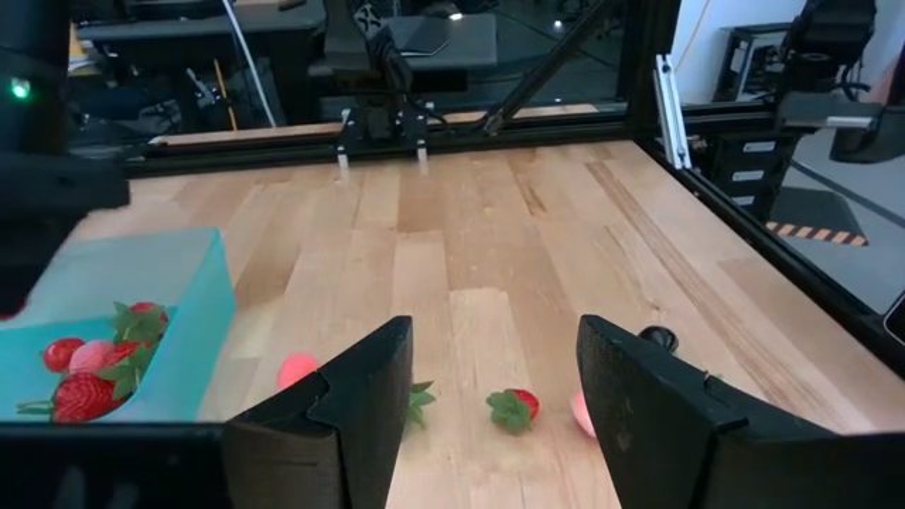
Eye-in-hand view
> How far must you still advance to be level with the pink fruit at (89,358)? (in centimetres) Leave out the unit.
16.3
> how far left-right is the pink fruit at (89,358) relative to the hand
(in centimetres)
25.5 left
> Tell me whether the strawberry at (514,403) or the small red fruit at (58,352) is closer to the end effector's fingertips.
strawberry
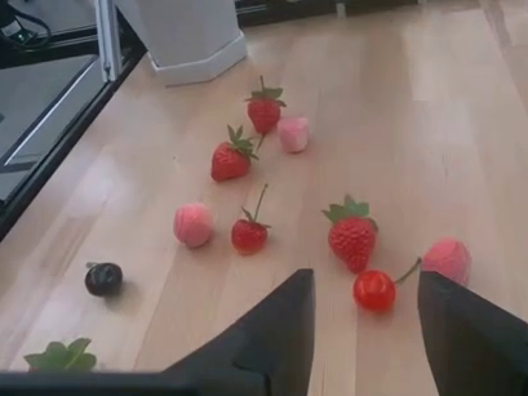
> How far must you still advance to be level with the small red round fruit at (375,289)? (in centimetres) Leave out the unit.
12.2
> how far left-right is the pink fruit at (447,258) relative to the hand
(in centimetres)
6.0 right
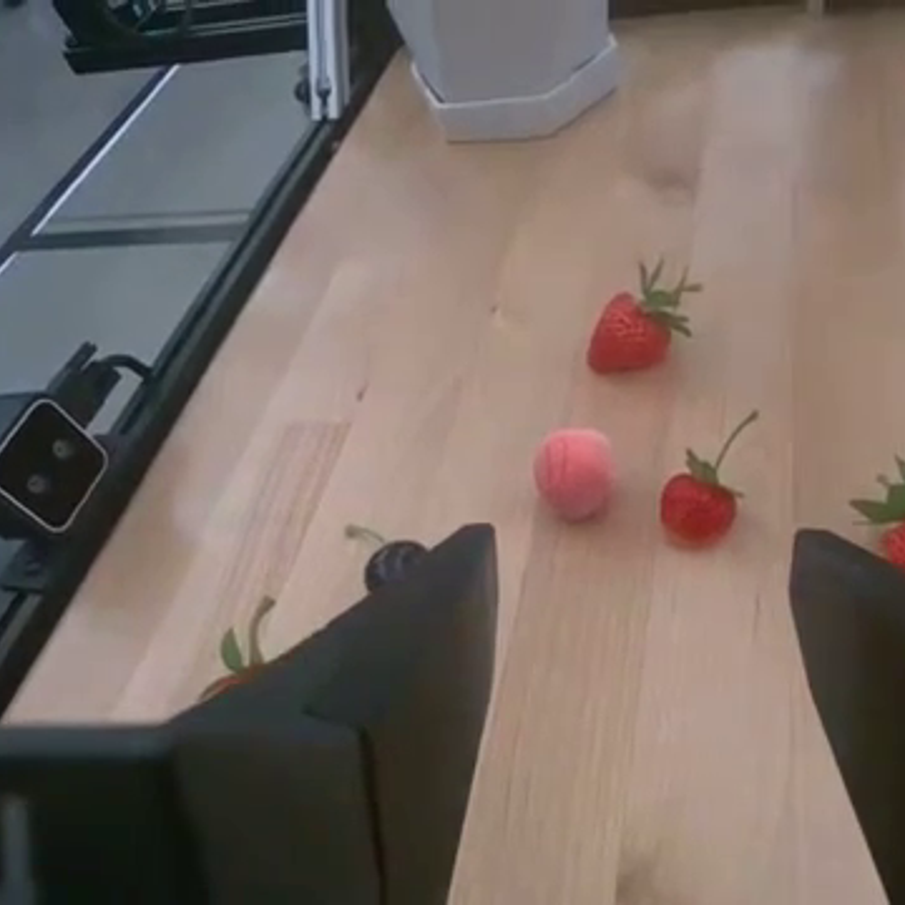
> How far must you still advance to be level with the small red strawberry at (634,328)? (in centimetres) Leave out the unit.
24.2
